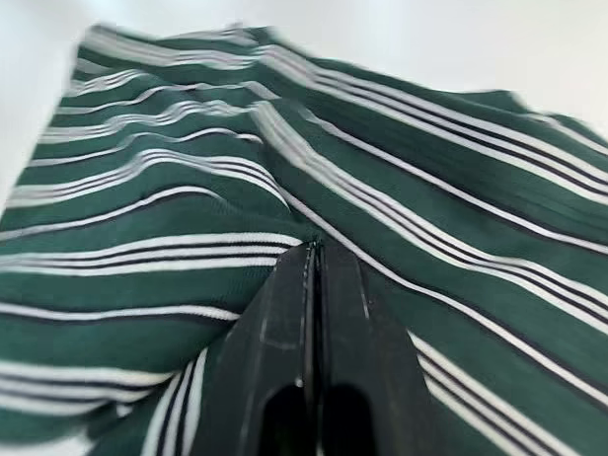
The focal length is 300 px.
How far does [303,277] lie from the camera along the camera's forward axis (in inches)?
2.80

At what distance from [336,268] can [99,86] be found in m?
0.209

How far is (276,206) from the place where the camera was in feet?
0.383

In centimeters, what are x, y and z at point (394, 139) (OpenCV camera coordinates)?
(4.0, -3.9, 13.5)

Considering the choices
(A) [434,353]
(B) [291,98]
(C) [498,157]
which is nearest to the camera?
(A) [434,353]

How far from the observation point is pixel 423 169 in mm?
126

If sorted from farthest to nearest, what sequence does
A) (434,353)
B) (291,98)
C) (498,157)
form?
(291,98) → (498,157) → (434,353)

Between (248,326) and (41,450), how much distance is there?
10.5cm

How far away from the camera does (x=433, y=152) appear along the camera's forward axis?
12.7 centimetres

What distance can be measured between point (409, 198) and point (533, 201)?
1.71 inches

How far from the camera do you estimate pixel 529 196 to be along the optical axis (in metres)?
0.110

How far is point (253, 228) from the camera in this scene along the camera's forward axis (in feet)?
0.341

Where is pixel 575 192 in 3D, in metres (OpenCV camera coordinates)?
(0.098, -0.013, 0.107)

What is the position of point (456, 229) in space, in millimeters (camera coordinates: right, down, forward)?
(56, 1, 110)

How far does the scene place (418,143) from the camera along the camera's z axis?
13.1 cm

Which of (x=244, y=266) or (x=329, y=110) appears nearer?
(x=244, y=266)

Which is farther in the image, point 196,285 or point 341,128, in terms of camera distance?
point 341,128

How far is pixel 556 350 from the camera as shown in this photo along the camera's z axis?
3.36 inches

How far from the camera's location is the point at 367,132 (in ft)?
0.460

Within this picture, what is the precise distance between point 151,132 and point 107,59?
97mm

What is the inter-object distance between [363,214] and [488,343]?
5.9 centimetres

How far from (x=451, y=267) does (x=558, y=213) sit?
4.4 cm
